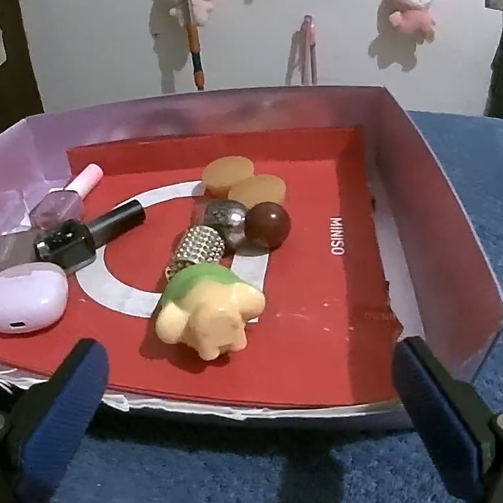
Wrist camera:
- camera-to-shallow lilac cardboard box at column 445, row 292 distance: 0.14 m.
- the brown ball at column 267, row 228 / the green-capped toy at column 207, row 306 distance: 0.08 m.
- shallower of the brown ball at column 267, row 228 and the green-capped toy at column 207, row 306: The green-capped toy.
